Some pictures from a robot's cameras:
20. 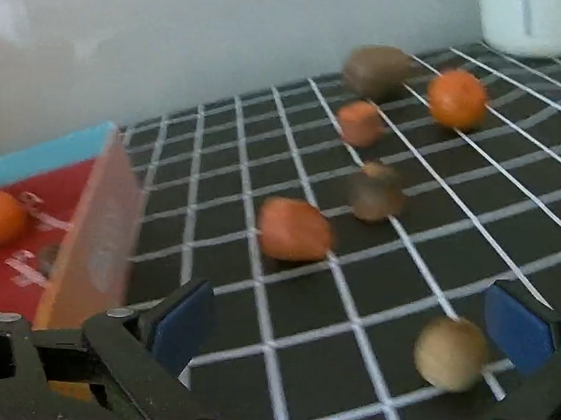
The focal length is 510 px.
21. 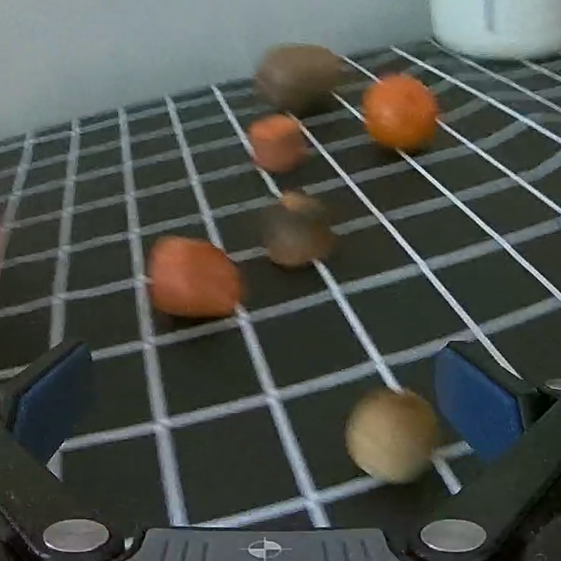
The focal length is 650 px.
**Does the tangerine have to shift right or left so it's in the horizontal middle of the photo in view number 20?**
left

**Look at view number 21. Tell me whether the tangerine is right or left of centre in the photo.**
right

